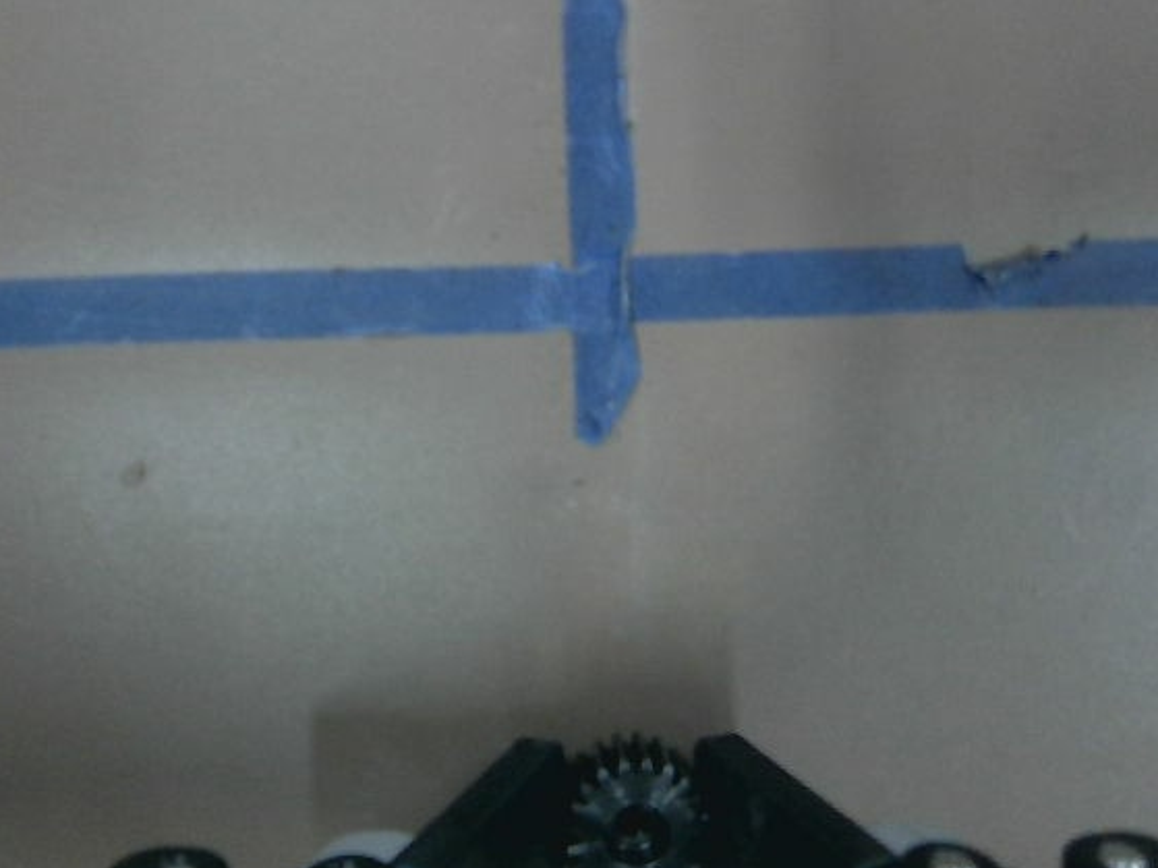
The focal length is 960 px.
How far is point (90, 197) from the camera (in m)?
0.141
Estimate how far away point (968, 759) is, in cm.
15.2
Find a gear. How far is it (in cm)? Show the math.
Pixel: (634, 811)
Opposite edges: (574, 813), (697, 825)
Apparent span = √((697 - 574)² + (825 - 813)²) = 124 px
True span ≈ 1.7 cm
Distance = focal length × true span / apparent span = 960 × 1.7 / 124 = 13.2 cm
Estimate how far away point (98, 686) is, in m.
0.146
